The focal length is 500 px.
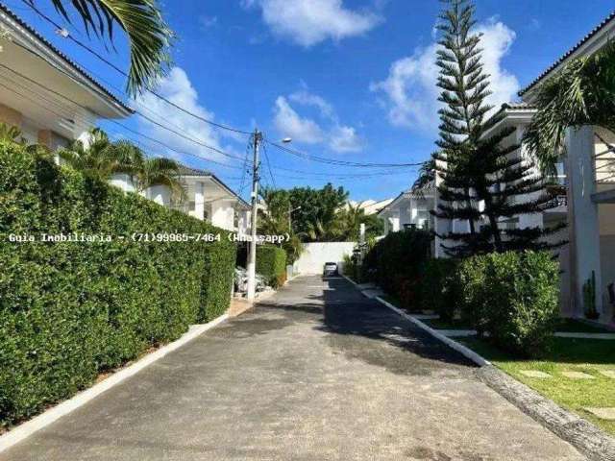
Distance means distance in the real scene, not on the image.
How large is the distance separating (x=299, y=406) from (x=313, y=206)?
54.3 m

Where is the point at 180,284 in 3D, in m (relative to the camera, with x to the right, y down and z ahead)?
(-2.69, 1.15, 10.59)

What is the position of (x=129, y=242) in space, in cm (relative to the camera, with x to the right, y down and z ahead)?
(-274, 18, 772)

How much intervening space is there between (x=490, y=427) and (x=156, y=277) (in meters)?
6.11

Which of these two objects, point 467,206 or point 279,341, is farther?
point 467,206

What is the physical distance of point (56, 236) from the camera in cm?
545

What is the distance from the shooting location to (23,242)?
4.83m

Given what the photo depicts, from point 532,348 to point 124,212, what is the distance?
22.4ft

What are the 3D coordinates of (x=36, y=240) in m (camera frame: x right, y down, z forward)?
(-2.73, 0.10, 5.05)

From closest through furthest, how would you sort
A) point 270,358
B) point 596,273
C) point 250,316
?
point 270,358, point 596,273, point 250,316

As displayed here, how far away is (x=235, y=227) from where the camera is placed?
122 ft

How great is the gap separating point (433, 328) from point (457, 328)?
569 millimetres

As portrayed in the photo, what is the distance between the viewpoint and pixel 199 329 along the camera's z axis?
12.2m

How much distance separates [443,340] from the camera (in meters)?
10.7

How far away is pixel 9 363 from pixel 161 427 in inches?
61.2

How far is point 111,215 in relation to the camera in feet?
23.2

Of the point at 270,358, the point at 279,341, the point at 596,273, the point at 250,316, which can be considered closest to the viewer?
the point at 270,358

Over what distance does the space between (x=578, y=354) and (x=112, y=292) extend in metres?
7.79

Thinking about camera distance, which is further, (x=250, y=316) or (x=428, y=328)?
(x=250, y=316)

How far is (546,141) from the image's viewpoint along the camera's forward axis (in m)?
9.17

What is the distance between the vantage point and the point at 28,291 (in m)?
4.85

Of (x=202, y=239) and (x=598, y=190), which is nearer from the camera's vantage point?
(x=202, y=239)

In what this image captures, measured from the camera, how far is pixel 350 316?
15.8m
